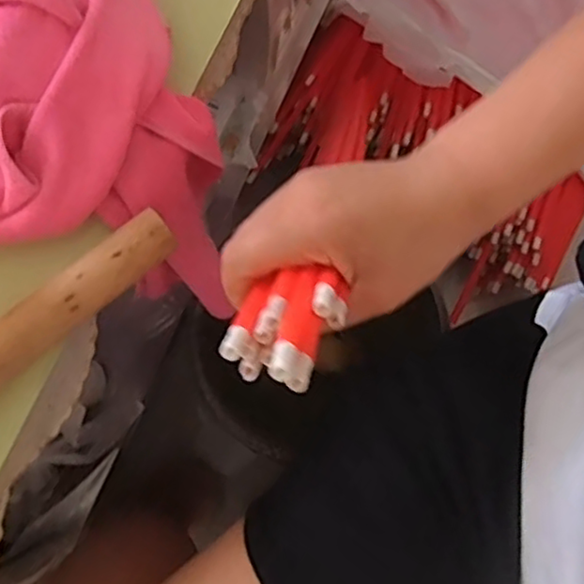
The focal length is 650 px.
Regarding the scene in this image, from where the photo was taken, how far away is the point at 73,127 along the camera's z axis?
318 millimetres

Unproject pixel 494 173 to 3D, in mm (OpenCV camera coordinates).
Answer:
(97, -57, 313)

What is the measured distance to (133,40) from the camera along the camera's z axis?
0.327m

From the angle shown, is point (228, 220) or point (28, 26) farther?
point (228, 220)

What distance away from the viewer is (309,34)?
2.801 feet

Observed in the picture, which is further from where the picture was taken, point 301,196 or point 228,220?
point 228,220

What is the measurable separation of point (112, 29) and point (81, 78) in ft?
0.106

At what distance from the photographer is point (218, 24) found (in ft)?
1.284

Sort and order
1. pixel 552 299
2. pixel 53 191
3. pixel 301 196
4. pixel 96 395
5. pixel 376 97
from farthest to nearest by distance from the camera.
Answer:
pixel 376 97 > pixel 96 395 > pixel 552 299 > pixel 53 191 > pixel 301 196

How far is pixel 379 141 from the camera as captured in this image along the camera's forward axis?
73.5cm

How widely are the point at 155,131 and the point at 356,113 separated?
432mm

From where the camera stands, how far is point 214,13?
0.391 metres

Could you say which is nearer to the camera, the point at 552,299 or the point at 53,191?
the point at 53,191

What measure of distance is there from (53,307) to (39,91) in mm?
108

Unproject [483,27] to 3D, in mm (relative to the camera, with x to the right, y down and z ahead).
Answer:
(210, -292, 703)

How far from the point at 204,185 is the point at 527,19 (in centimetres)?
50.1

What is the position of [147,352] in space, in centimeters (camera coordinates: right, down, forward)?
(-15.7, 6.4, 71.5)

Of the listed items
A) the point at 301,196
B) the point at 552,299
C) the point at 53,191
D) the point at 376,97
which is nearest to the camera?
the point at 301,196

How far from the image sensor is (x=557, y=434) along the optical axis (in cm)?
35.3

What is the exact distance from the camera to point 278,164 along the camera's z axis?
83.6 cm

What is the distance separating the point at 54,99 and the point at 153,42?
6.4 centimetres

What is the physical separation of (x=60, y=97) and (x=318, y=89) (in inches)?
19.38

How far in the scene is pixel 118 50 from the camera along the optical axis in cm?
31.7
